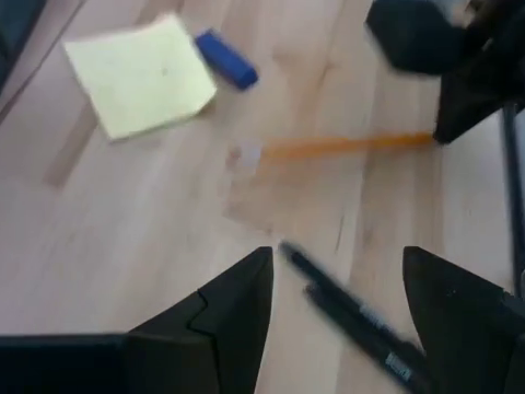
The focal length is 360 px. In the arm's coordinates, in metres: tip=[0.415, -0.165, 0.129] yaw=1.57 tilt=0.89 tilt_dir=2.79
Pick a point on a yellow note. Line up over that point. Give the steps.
Yellow note: at (144, 78)
Where the gripper would land: (248, 315)
Offset right in the picture ≈ -0.083 m
Offset up in the picture ≈ 0.144 m
Picture right, in the arm's axes = (cos(yaw), sin(yaw)) = (cos(1.57), sin(1.57)) = (0.001, 1.000)
Picture up, in the arm's axes = (-sin(yaw), cos(yaw)) = (-1.000, 0.001)
Move = offset right × picture right + offset up × picture up = -0.083 × (0.001, 1.000) + 0.144 × (-1.000, 0.001) = (-0.144, -0.083) m
Goal = tip + move = (0.415, -0.165) + (-0.144, -0.083) = (0.271, -0.248) m
Length of the move = √((-0.144)² + (-0.083)²) = 0.166 m
Lined up before the move (within 0.02 m)? 0.166 ≥ 0.02, so no
